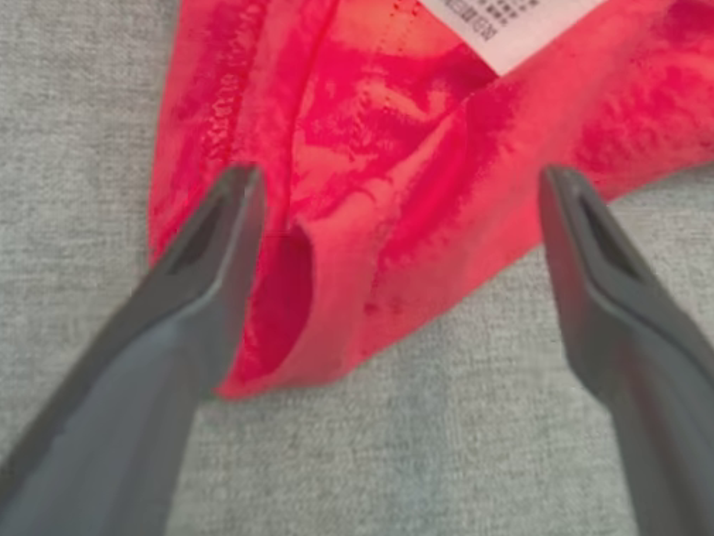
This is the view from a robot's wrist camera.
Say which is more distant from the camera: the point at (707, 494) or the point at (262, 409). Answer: the point at (262, 409)
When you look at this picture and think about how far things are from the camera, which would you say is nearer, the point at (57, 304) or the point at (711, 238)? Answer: the point at (57, 304)
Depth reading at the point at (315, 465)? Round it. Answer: 5 inches
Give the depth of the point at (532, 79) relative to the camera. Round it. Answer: 5 inches
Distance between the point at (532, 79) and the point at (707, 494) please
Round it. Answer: 3 inches
